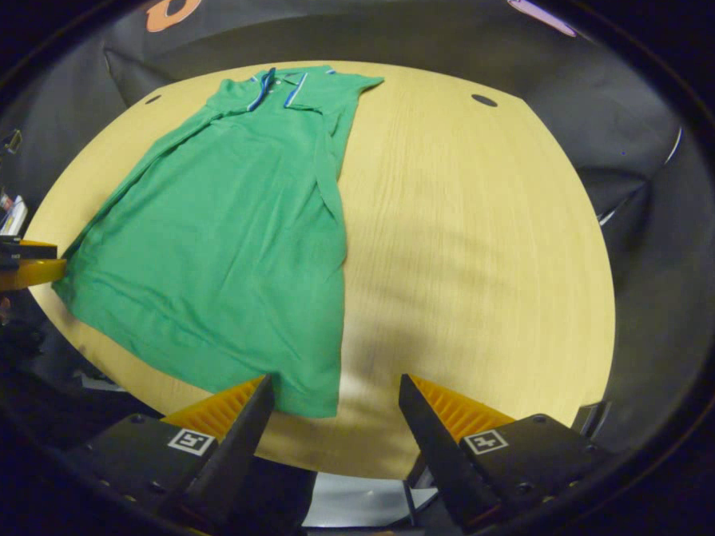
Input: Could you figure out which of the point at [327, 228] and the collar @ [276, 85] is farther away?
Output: collar @ [276, 85]
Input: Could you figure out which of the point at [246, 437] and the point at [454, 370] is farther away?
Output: point at [454, 370]
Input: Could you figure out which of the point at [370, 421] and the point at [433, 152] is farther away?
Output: point at [433, 152]
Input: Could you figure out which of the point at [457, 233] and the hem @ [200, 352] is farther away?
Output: point at [457, 233]
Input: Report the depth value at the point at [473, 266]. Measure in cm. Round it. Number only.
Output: 19
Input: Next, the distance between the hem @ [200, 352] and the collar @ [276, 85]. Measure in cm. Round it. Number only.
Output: 48
